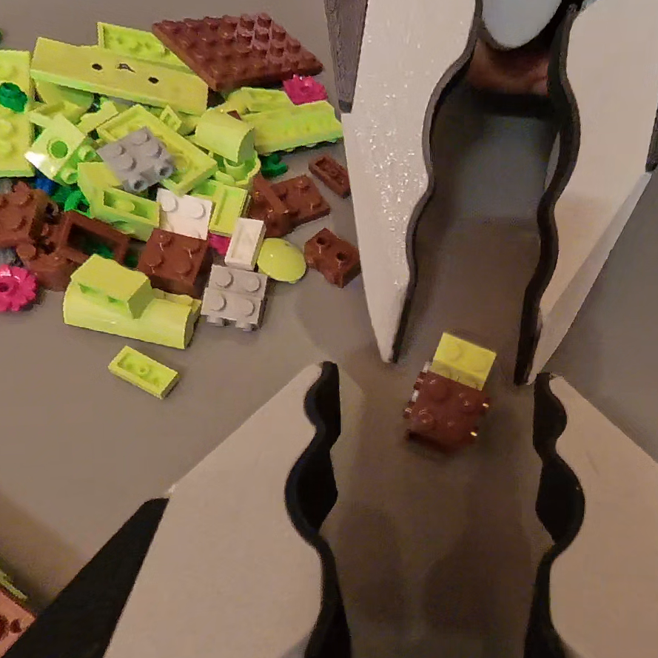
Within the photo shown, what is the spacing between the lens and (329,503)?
101 millimetres

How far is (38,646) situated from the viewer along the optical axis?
0.073 metres

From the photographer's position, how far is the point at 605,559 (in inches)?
2.84

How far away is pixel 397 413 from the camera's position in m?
0.175

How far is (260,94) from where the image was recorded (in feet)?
0.756

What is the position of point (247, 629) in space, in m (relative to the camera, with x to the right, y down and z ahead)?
(-0.010, 0.037, 0.071)

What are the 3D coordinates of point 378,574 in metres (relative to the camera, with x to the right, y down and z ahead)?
(0.013, 0.066, 0.150)

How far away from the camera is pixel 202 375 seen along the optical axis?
0.593ft

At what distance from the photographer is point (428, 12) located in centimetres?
15.2

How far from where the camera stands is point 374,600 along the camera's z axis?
0.146 metres

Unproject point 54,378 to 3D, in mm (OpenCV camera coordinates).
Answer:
(-71, 16, 179)

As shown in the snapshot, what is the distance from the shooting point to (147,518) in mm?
93
